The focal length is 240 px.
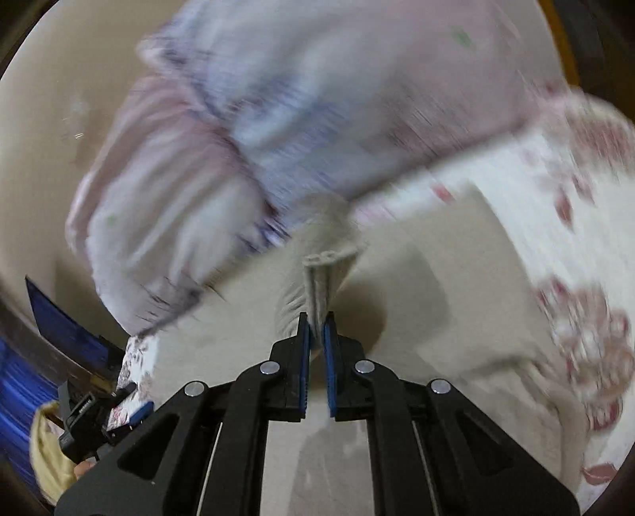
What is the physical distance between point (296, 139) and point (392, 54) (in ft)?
0.462

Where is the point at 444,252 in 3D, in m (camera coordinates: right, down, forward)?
(0.100, -0.004, 0.174)

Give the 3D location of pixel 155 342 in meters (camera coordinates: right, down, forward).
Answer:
(-0.341, 0.178, 0.413)

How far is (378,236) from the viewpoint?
23.1 centimetres

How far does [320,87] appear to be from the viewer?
203 millimetres

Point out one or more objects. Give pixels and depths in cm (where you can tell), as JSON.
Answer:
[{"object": "sweater", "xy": [322, 286]}, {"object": "bedsheet", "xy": [556, 222]}, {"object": "pillow", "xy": [278, 119], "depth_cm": 23.5}]

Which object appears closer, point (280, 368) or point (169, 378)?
point (280, 368)

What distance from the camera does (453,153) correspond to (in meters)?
0.240

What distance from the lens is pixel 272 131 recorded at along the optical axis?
245 millimetres

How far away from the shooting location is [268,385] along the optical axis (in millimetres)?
70

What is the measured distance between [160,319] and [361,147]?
479mm

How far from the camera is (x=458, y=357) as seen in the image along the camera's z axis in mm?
127

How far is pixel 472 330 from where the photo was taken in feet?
0.430

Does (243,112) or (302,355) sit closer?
(302,355)

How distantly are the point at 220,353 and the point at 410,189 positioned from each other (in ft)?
0.959

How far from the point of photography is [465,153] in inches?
9.19

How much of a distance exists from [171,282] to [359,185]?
1.041ft

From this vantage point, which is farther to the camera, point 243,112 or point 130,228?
point 130,228
